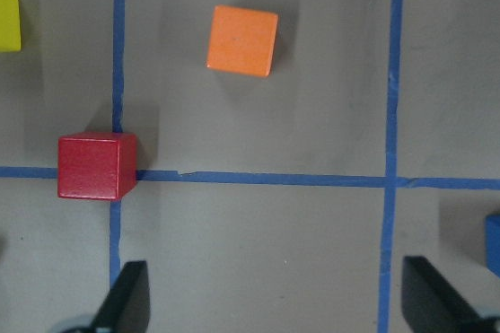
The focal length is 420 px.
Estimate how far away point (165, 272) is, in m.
0.381
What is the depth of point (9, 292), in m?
0.383
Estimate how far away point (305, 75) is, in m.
0.366
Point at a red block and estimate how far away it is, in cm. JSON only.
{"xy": [97, 162], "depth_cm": 32.5}
